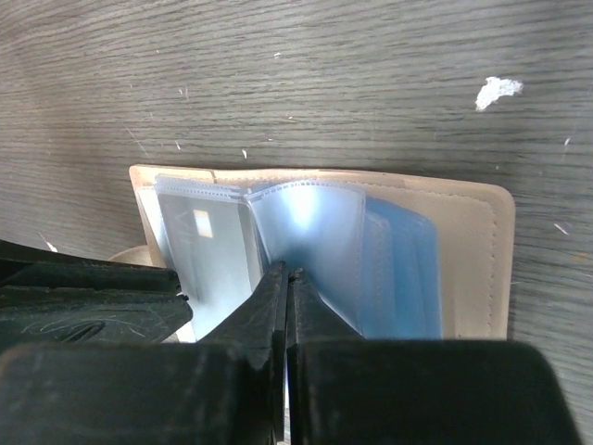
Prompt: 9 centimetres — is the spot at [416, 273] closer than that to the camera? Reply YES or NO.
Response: NO

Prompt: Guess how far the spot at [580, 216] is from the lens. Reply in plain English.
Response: Its depth is about 9.5 centimetres.

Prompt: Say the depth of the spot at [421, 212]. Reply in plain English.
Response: Roughly 11.2 centimetres from the viewpoint.

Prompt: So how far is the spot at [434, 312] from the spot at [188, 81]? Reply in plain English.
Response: Best guess: 11.5 centimetres.

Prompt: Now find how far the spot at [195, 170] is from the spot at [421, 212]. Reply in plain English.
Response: I'd say 8.9 centimetres.

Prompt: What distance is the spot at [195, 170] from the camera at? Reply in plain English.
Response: Looks like 15.8 centimetres.

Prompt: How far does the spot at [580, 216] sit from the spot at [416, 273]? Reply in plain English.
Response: About 4.2 centimetres, straight-line.

